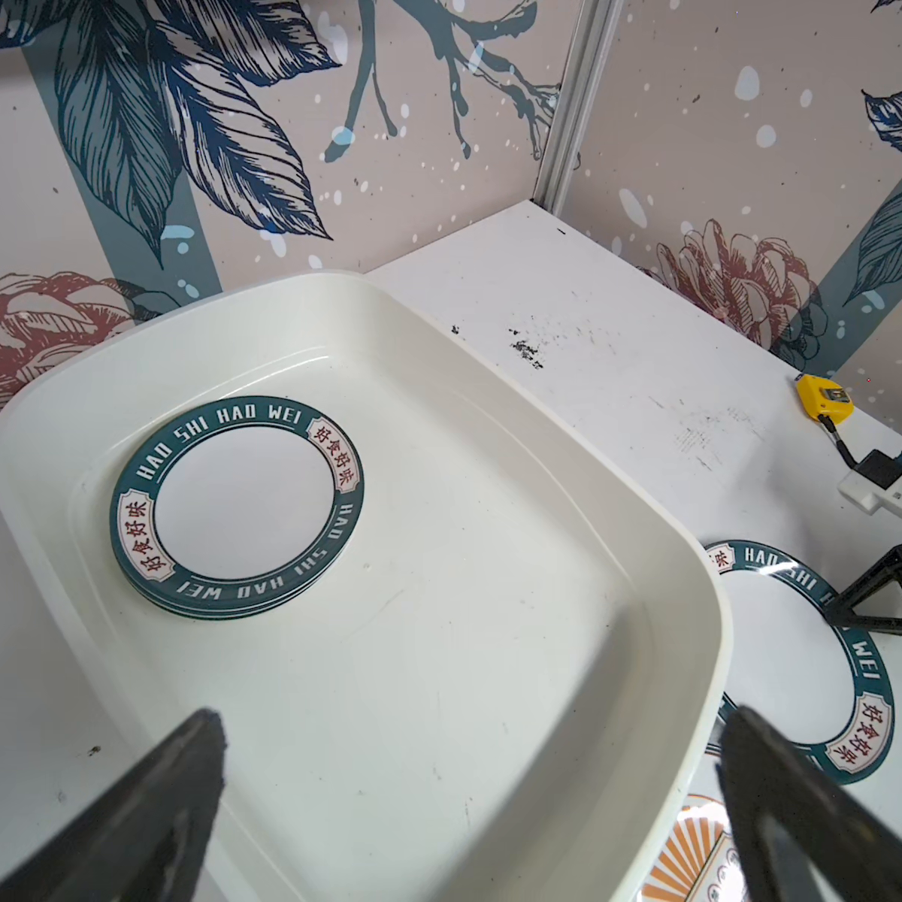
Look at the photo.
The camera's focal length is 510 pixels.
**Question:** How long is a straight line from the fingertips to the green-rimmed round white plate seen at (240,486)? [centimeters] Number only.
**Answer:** 36.5

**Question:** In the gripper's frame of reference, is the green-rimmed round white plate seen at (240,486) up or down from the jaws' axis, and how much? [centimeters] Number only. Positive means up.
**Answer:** -12.8

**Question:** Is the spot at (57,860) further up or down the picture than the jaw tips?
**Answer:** down

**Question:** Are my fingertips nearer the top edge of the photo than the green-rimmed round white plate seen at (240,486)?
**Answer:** no

